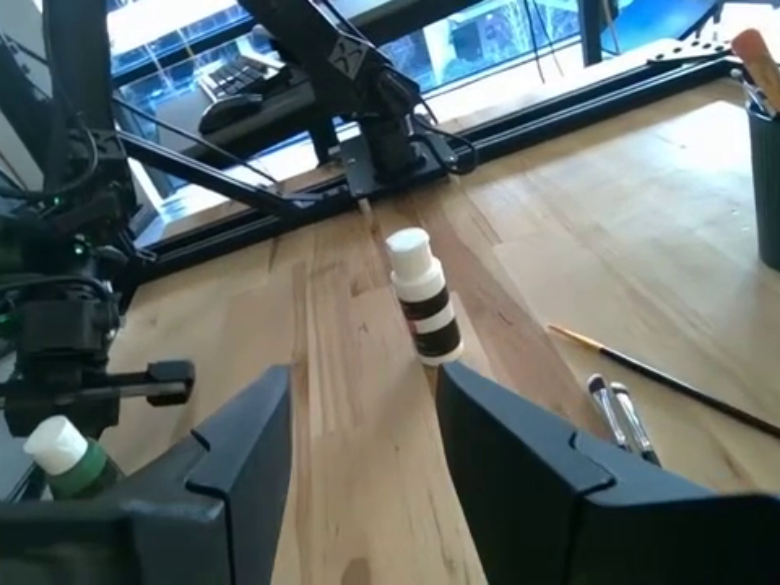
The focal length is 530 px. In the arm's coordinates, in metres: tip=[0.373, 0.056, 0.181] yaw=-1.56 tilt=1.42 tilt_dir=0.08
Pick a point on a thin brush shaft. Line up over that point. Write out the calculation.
Thin brush shaft: at (632, 364)
Where the gripper would land: below the image
Offset right in the image ≈ 0.115 m
Offset up in the image ≈ 0.166 m
Image right, in the arm's axes = (cos(yaw), sin(yaw)) = (cos(-1.56), sin(-1.56)) = (0.011, -1.000)
Image up, in the arm's axes = (-sin(yaw), cos(yaw)) = (1.000, 0.011)
Move = offset right × image right + offset up × image up = 0.115 × (0.011, -1.000) + 0.166 × (1.000, 0.011) = (0.167, -0.113) m
Target = tip + move = (0.373, 0.056) + (0.167, -0.113) = (0.540, -0.057) m
Distance to move = √(0.167² + (-0.113)²) = 0.202 m
Lined up before the move (within 0.02 m)? 0.202 ≥ 0.02, so no
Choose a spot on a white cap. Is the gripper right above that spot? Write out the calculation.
White cap: at (56, 446)
Where the gripper would land: below the image
Offset right in the image ≈ -0.209 m
Offset up in the image ≈ 0.124 m
Image right, in the arm's axes = (cos(yaw), sin(yaw)) = (cos(-1.56), sin(-1.56)) = (0.011, -1.000)
Image up, in the arm's axes = (-sin(yaw), cos(yaw)) = (1.000, 0.011)
Move = offset right × image right + offset up × image up = -0.209 × (0.011, -1.000) + 0.124 × (1.000, 0.011) = (0.122, 0.210) m
Target = tip + move = (0.373, 0.056) + (0.122, 0.210) = (0.495, 0.266) m
Distance to move = √(0.122² + 0.210²) = 0.243 m
Lined up (within 0.02 m)? 0.243 ≥ 0.02, so no
